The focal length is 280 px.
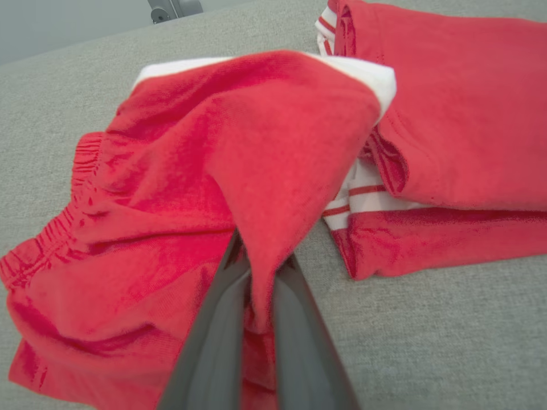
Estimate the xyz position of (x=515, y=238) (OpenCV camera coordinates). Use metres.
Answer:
(0.114, 0.016, 0.141)

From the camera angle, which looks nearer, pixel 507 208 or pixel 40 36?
pixel 507 208

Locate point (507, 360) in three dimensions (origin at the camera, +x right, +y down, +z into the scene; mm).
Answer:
(102, 68, 128)

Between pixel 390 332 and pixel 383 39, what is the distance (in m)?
0.159

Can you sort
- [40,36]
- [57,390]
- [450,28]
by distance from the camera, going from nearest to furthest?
[57,390] → [450,28] → [40,36]

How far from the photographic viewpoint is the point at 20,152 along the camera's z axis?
20.3 cm

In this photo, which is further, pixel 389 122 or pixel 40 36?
pixel 40 36

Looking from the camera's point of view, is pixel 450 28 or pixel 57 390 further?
pixel 450 28

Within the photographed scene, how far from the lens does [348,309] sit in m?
0.139

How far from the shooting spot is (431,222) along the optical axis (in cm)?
14.2

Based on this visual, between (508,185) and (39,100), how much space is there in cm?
33.7

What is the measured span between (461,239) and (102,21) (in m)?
0.673

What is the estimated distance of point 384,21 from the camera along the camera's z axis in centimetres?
17.2

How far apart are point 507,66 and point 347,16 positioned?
0.091m

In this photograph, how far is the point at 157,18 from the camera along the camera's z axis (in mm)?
531

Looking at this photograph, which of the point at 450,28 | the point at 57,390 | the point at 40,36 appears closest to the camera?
the point at 57,390

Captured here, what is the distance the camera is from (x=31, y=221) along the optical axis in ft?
0.567

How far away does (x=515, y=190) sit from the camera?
0.120m

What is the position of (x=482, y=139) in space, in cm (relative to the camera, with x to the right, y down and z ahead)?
(9.0, -2.8, 12.8)

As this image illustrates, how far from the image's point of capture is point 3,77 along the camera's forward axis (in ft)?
0.856

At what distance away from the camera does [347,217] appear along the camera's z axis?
14.6 centimetres

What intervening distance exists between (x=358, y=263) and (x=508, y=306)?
0.071 m

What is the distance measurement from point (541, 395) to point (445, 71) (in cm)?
15.7
